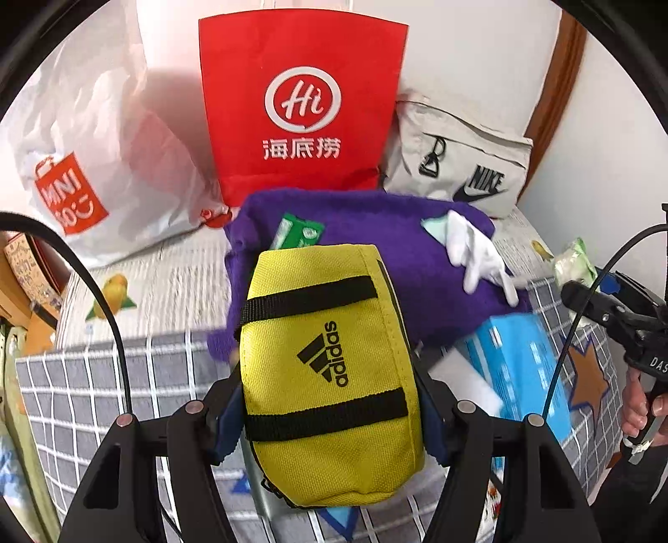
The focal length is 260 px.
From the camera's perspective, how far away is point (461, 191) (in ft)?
1.137

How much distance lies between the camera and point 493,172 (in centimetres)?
33.7

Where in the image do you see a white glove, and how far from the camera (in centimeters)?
(476,250), 27.7 centimeters

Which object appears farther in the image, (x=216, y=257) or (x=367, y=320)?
(x=216, y=257)

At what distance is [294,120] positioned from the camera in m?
0.249

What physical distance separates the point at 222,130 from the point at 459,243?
0.322 meters

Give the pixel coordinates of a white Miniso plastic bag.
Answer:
(92, 147)

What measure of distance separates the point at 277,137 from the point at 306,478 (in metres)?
0.320

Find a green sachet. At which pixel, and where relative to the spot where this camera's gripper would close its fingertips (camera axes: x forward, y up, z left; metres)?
(299, 231), offset (0.181, 0.107, 0.037)

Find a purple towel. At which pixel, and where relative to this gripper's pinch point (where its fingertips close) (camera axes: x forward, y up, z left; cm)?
[417,267], offset (17.8, 6.4, -11.1)

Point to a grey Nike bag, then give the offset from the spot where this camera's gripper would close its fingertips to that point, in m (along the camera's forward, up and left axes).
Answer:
(460, 163), offset (0.190, 0.228, -0.200)

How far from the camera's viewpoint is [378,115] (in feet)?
0.849

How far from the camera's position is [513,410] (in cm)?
17.2

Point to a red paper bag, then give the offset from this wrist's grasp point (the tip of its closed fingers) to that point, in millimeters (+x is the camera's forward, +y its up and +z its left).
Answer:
(300, 104), offset (102, 244, 32)

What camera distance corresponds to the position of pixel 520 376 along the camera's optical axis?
7.12 inches

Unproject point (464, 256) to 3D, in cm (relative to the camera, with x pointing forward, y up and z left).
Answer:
(29.7, 4.3, -17.5)

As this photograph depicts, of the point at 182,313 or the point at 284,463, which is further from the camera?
the point at 182,313

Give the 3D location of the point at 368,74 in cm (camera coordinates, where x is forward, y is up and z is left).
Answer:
(21.0, 24.3, -4.3)

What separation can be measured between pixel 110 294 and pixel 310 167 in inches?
12.24

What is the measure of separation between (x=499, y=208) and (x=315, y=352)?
0.485 metres

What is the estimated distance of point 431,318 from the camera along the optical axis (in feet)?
0.867

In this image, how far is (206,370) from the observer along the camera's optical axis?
0.203 meters

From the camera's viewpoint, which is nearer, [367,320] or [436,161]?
[367,320]
